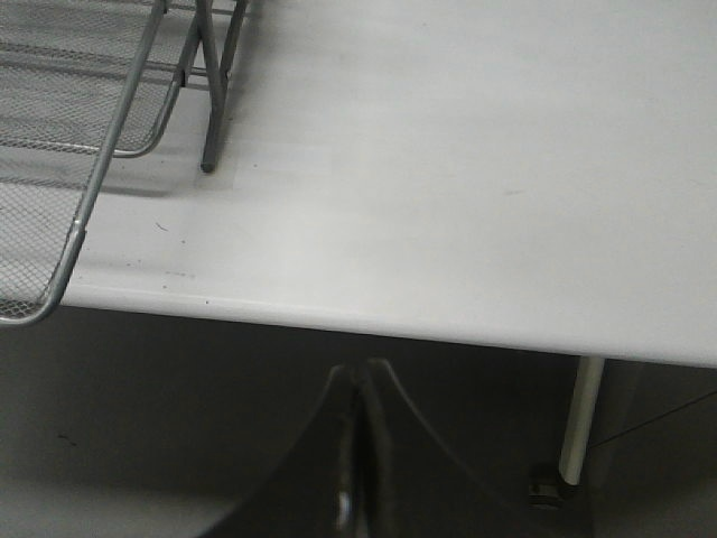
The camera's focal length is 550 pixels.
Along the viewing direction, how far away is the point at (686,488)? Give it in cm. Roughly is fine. 68 cm from the camera.
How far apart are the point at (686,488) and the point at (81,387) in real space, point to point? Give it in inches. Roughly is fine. It's about 40 in.
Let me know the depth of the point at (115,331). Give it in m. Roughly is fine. Looks like 1.11 m.
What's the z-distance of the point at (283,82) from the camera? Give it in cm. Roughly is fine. It's about 49 cm away.
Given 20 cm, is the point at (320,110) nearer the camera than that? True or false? False.
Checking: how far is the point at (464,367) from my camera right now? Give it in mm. It's 1108 mm away.
